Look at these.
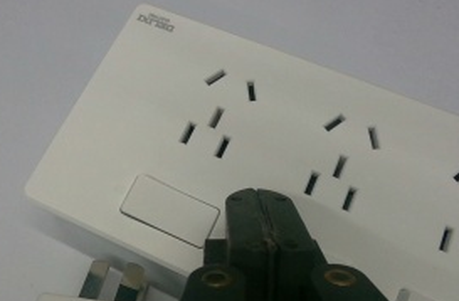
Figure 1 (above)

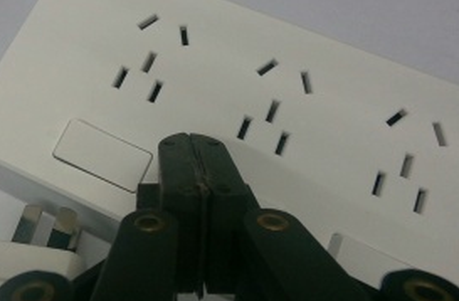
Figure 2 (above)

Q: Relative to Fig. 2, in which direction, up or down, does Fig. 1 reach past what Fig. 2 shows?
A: Up
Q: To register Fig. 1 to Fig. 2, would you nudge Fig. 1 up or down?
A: Up
